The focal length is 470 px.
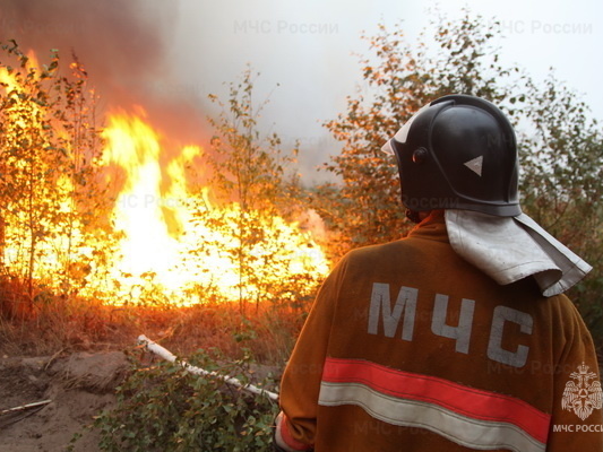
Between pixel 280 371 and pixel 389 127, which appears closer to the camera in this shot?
pixel 280 371

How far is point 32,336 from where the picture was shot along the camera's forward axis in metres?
5.45

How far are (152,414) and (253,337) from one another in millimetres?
971

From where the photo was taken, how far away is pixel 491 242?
1411 millimetres

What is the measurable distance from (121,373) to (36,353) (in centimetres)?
136

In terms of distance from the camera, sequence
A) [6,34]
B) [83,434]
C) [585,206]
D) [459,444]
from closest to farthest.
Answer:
1. [459,444]
2. [83,434]
3. [585,206]
4. [6,34]

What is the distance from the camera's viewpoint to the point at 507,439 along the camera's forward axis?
1407 millimetres

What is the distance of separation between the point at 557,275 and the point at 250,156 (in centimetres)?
548

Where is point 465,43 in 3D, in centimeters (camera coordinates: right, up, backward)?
(184, 205, -521)

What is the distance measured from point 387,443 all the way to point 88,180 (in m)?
5.66

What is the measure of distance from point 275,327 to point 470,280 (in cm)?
432

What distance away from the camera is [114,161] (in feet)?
24.0

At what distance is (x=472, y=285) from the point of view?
1.41 m

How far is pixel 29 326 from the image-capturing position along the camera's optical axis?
18.5 ft

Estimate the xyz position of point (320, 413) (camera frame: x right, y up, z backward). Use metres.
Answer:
(0.06, -0.61, -1.53)

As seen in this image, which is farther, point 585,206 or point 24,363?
point 585,206

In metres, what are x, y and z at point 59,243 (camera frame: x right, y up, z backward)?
(-3.20, -0.23, -6.21)

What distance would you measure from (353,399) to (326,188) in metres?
4.29

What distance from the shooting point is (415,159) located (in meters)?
1.69

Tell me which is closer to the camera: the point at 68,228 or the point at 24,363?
the point at 24,363

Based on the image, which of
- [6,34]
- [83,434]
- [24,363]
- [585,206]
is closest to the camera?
[83,434]

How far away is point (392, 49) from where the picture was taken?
5357 millimetres

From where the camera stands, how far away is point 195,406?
3.57 meters
